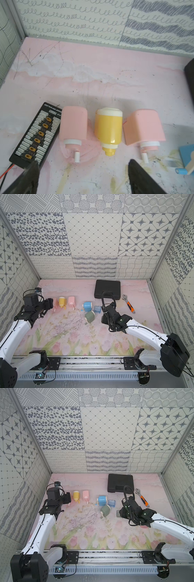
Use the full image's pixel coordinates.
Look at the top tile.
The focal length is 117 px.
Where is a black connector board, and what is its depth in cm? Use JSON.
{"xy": [36, 136], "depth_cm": 27.0}
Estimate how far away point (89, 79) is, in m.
0.371
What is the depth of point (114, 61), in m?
0.413
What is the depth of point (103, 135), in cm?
22.1
